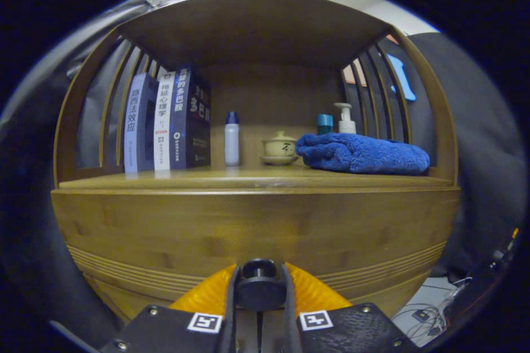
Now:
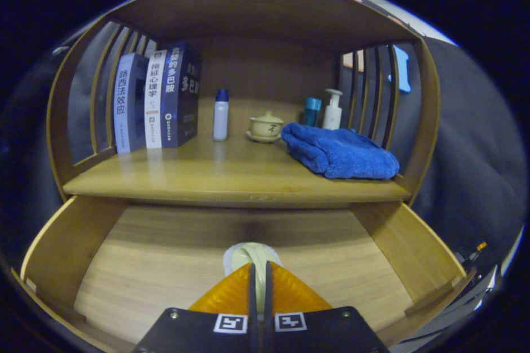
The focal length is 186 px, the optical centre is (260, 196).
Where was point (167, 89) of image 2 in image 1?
[176, 108]
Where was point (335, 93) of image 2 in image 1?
[344, 106]
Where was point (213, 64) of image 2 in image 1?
[221, 93]
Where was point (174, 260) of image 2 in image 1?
hidden
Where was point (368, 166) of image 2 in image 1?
[397, 153]
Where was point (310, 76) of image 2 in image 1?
[315, 97]
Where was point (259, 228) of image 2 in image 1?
hidden
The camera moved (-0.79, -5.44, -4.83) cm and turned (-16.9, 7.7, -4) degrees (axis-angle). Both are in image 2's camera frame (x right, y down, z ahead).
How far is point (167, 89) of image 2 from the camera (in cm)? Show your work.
Same point in image 1: (176, 108)
Lens distortion: too large to triangulate
Depth ~ 25.1 cm
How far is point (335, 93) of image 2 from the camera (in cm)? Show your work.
Same point in image 1: (344, 106)
Lens distortion: too large to triangulate
Depth ~ 37.4 cm
